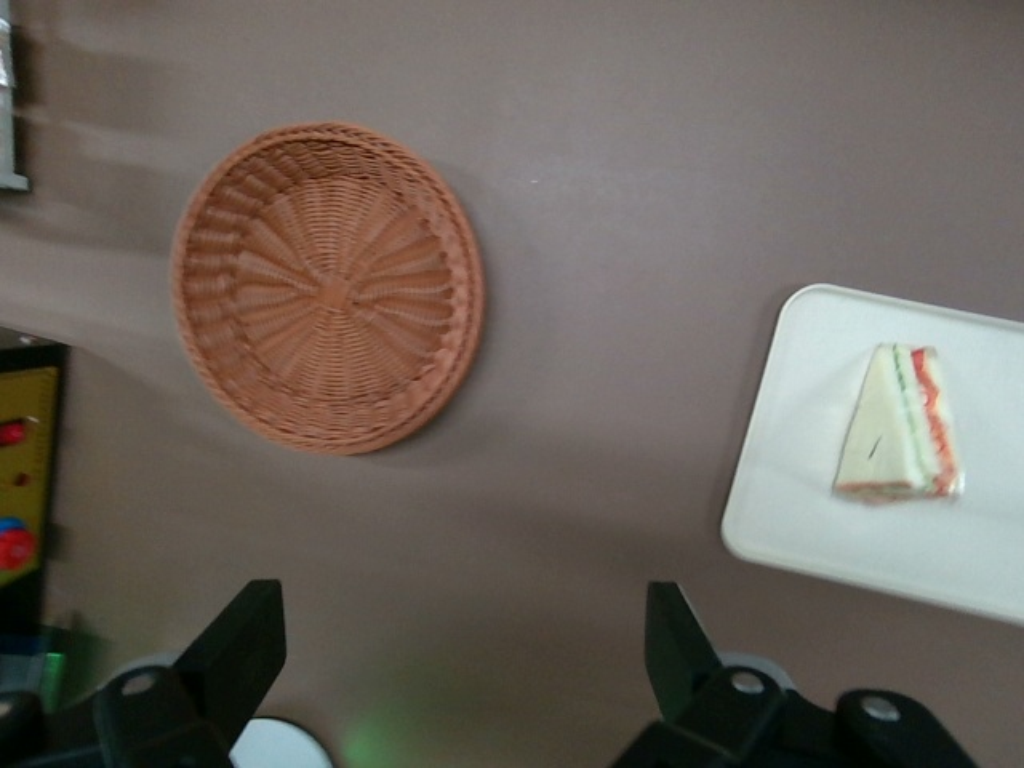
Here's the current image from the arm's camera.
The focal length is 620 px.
The physical width of the basket comes out to 29.4 cm.
The tray at pixel column 799, row 530 lies at a distance from the sandwich at pixel column 900, row 423 of about 14.3 cm.
